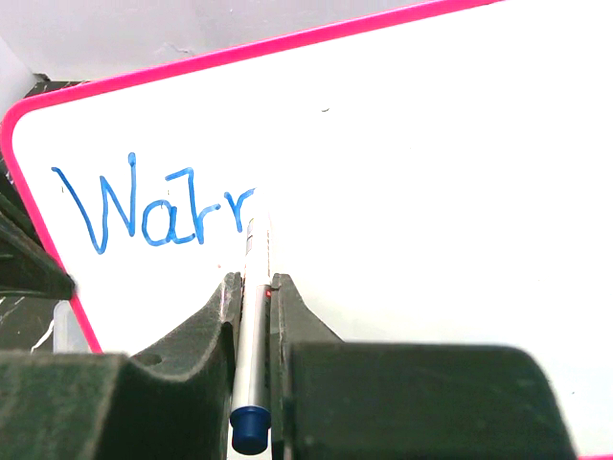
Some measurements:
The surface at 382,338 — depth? 225 millimetres
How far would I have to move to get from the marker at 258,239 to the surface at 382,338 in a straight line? 104 millimetres
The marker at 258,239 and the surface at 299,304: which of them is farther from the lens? The marker at 258,239
